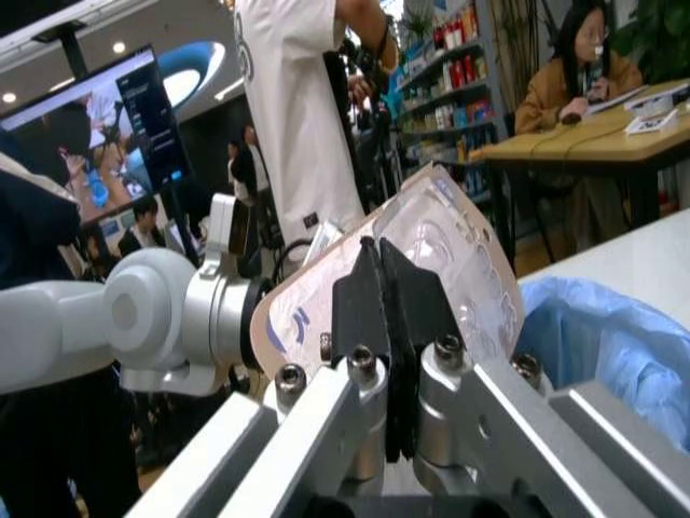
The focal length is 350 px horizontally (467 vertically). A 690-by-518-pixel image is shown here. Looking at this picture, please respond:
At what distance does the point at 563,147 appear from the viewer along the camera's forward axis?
1376 millimetres

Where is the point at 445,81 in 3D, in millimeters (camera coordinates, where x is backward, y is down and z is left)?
(-2954, -1125, -884)

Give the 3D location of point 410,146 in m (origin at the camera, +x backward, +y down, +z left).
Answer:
(-4.738, -1.143, -0.931)

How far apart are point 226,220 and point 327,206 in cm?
75.3

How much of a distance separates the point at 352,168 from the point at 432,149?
298.5 centimetres

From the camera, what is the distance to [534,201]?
2164 millimetres

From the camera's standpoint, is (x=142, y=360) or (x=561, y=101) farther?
(x=561, y=101)

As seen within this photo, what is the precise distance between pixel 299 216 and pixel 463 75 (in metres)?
2.27

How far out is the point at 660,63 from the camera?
206.3cm

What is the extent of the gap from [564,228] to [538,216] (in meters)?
0.16

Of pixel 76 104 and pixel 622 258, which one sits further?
pixel 76 104

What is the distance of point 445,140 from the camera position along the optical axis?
3576 mm

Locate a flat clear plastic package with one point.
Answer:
[453, 243]

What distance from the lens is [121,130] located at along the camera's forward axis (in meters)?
1.84

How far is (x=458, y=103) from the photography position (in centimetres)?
311.4

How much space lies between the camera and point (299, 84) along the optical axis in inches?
39.95

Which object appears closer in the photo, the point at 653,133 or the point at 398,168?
the point at 653,133

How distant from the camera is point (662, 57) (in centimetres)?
204.2
